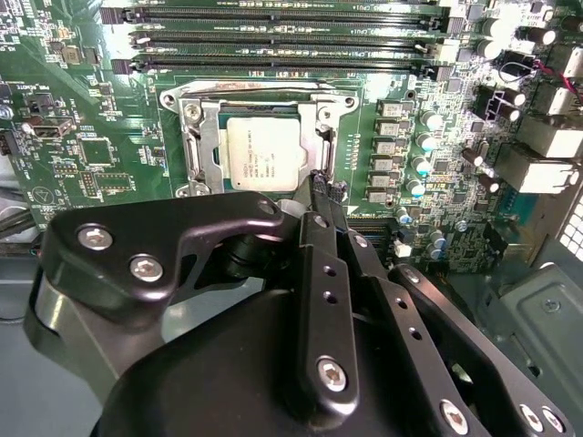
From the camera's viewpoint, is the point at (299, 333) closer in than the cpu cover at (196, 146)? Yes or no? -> Yes
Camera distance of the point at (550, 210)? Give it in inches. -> 7.8 inches
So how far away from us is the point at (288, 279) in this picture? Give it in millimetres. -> 102 millimetres
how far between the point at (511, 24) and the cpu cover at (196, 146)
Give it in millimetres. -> 168 millimetres
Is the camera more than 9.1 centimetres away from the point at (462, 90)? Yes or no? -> Yes
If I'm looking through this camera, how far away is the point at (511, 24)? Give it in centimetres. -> 17.2 centimetres
